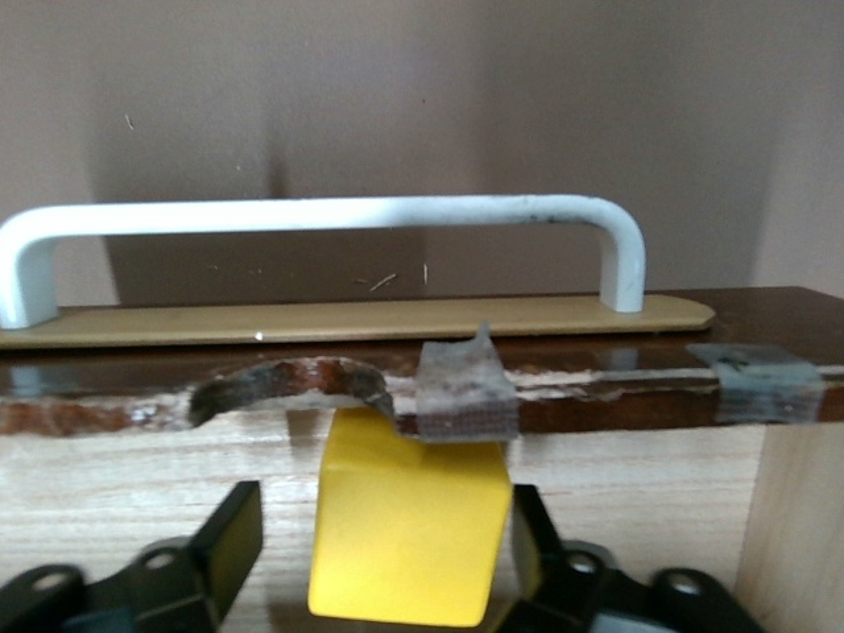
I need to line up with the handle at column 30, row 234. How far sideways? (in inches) left by 3.5
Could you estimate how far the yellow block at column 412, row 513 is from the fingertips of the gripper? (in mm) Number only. 31
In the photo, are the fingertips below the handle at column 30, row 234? yes
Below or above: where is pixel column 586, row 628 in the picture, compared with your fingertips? below
